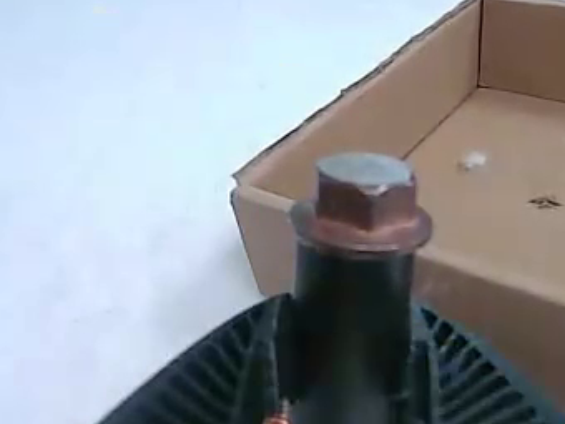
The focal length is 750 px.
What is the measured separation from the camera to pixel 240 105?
0.36 meters

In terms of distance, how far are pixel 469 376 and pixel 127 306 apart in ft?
0.54

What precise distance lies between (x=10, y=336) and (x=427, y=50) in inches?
6.80

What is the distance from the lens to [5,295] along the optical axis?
266 mm

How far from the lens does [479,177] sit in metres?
0.27

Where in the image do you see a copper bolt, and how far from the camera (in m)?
[363, 202], 0.110 m

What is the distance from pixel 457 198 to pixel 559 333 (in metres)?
0.10

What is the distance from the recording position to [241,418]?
0.10 metres

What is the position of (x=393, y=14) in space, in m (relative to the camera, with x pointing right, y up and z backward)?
(0.065, 0.117, -0.438)

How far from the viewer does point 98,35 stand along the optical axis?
472 mm

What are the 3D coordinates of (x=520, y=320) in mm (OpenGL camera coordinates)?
(55, -25, -170)

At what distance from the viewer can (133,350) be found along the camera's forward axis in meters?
0.23

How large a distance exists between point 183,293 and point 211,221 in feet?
0.13

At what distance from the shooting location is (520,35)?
0.950 feet

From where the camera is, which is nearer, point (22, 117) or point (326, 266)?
point (326, 266)

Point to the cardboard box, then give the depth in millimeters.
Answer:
[559,301], 160 millimeters

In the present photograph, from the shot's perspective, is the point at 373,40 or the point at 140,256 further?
the point at 373,40

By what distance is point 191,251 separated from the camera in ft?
0.89

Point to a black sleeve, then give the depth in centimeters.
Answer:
[346, 351], 11.9 centimeters

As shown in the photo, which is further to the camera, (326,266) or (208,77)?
(208,77)
